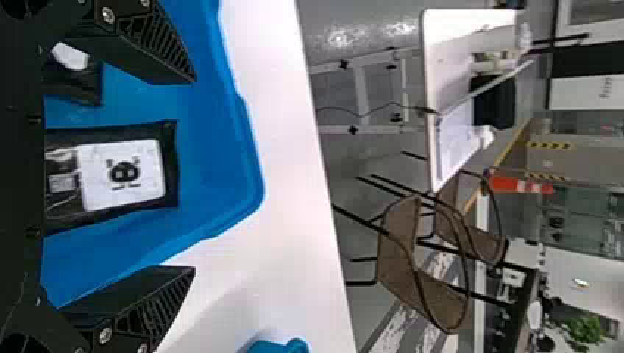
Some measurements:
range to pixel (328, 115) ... 1.75m
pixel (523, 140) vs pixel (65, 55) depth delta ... 6.67m
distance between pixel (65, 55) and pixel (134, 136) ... 0.08m
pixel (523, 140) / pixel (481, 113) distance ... 6.87m
